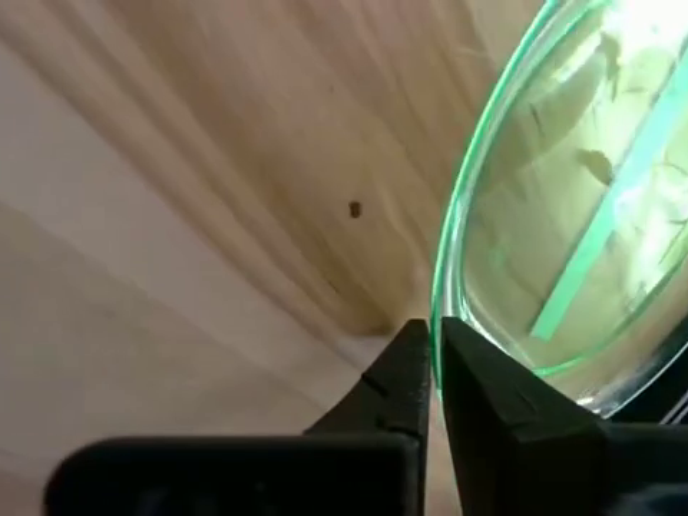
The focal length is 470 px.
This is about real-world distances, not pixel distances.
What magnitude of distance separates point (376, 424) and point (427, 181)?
53mm

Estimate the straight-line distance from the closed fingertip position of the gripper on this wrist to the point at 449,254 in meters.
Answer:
0.020

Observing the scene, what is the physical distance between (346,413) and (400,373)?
0.049 feet

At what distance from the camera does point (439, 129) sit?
0.092 metres

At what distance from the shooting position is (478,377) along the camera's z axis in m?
0.072

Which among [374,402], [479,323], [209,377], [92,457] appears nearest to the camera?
[92,457]

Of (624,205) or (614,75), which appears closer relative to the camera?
(614,75)

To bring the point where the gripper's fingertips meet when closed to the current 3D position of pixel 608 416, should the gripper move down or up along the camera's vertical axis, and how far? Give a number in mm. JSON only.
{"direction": "down", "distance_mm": 44}

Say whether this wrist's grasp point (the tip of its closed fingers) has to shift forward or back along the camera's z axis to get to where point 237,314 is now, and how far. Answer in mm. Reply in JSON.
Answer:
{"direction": "back", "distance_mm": 18}

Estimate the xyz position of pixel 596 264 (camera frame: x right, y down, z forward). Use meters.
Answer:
(0.078, 0.002, 0.136)

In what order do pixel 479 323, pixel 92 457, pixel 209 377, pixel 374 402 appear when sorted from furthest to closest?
pixel 479 323 > pixel 209 377 > pixel 374 402 > pixel 92 457

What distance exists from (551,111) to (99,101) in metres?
0.090

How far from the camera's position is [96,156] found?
6.8 cm

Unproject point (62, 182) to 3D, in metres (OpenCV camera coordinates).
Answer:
(-0.038, -0.010, 0.068)

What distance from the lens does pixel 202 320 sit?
8.6 cm

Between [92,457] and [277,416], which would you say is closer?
[92,457]

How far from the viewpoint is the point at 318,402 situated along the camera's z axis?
4.24 inches

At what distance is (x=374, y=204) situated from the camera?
0.301ft

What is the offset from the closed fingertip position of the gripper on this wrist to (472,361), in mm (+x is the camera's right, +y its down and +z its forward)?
(0, -1, -28)

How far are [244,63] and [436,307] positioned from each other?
6.9cm

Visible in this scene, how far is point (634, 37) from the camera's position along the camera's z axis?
10.6 centimetres

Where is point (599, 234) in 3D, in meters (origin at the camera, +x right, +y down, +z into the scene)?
(0.076, -0.007, 0.131)

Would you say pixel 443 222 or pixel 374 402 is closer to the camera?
pixel 374 402

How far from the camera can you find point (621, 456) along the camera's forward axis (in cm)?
3.4

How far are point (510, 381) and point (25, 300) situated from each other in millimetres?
73

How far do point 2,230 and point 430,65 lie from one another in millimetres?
71

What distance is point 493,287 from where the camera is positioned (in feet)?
0.392
